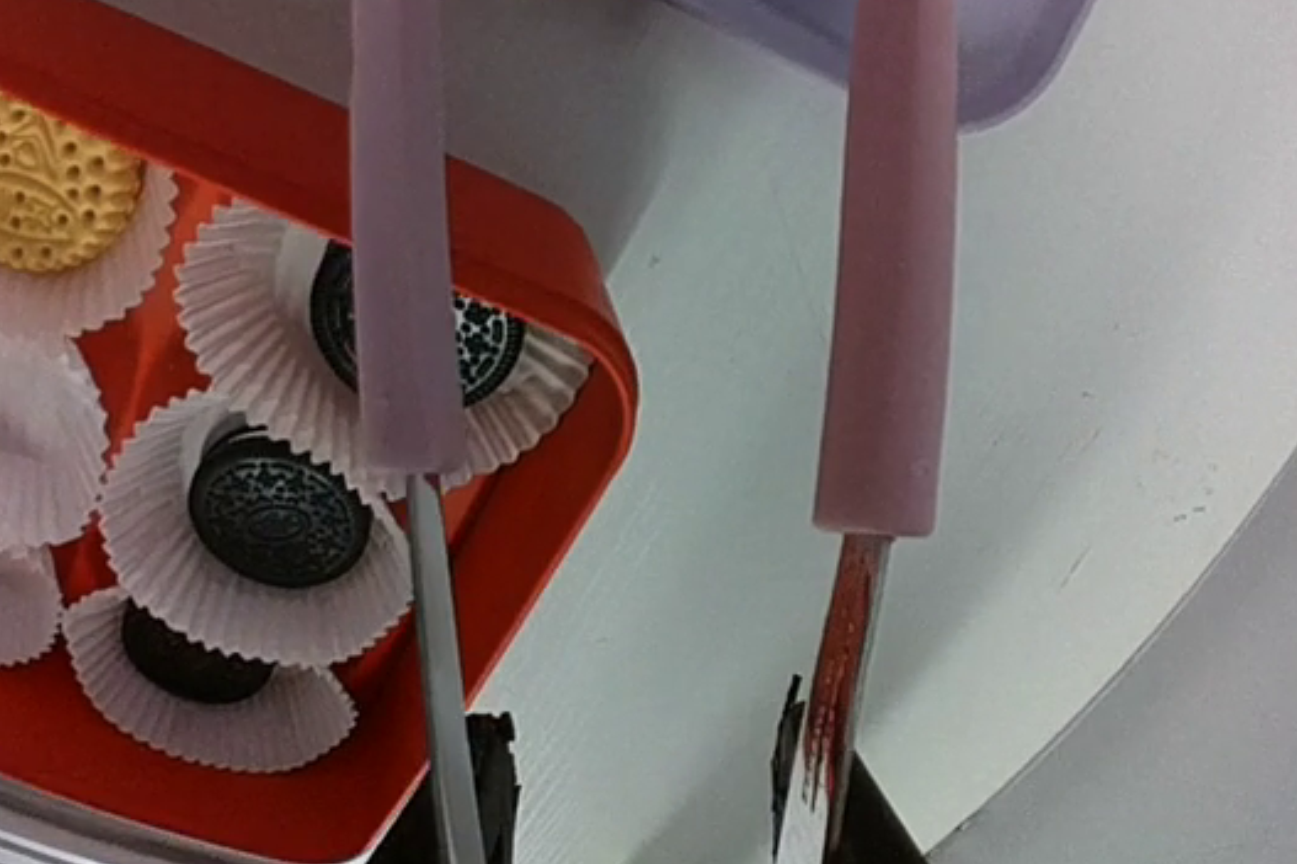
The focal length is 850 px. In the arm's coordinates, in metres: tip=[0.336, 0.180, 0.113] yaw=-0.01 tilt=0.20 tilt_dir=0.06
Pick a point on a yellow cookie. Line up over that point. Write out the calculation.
Yellow cookie: pixel (38, 176)
Where the gripper would land: (548, 379)
Error right in the picture ≈ -0.105 m
Error up in the picture ≈ 0.055 m
Picture right, in the arm's axes = (cos(yaw), sin(yaw)) = (cos(-0.01), sin(-0.01)) = (1.000, -0.010)
Picture up, in the arm's axes = (-sin(yaw), cos(yaw)) = (0.010, 1.000)
Move = error right * picture right + error up * picture up = -0.105 * (1.000, -0.010) + 0.055 * (0.010, 1.000) = (-0.104, 0.056) m
Target = tip + move = (0.336, 0.180) + (-0.104, 0.056) = (0.232, 0.236) m
Length of the move = sqrt((-0.104)^2 + 0.056^2) = 0.118 m
Already lined up (within 0.02 m)? 0.118 >= 0.02, so no
